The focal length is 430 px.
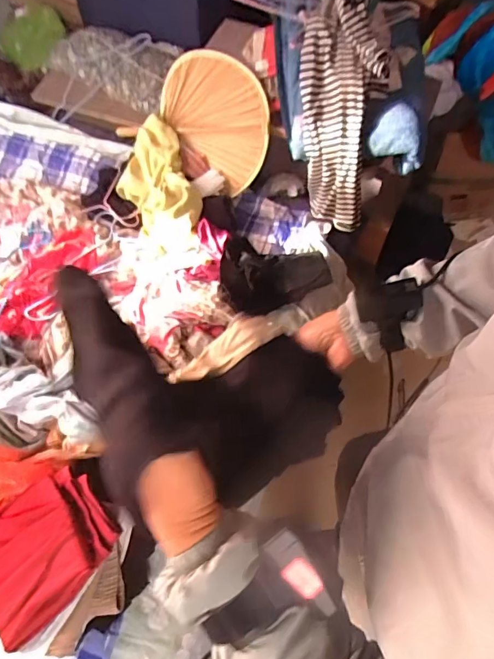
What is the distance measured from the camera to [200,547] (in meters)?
0.282

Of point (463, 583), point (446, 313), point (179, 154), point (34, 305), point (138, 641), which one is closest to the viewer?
point (463, 583)

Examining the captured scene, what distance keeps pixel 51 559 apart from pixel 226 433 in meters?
0.459

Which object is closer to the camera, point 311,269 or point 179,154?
point 311,269

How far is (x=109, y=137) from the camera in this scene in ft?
4.360

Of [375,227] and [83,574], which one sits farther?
[375,227]

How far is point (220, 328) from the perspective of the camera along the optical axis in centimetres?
105.8

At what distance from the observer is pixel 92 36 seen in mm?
1419

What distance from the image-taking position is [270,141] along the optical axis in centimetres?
118.5

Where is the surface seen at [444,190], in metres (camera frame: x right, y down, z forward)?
(0.827, -0.547, 1.805)

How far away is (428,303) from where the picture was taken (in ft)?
1.475

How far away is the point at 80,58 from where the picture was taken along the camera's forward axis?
1.423 m

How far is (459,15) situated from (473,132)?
411 millimetres

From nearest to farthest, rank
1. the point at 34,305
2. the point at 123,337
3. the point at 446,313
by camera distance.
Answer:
the point at 123,337
the point at 446,313
the point at 34,305

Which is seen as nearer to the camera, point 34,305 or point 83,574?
point 83,574

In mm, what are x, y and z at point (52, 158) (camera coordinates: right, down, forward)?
(-513, -439, 1297)

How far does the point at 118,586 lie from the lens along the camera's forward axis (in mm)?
773

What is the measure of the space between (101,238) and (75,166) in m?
0.267

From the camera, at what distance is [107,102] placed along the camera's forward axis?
4.829 feet

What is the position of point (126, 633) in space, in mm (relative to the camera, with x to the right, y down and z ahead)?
(-230, 594, 779)

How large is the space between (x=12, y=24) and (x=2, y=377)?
4.744 ft

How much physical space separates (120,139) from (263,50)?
0.451m

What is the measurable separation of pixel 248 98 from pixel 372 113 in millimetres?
319
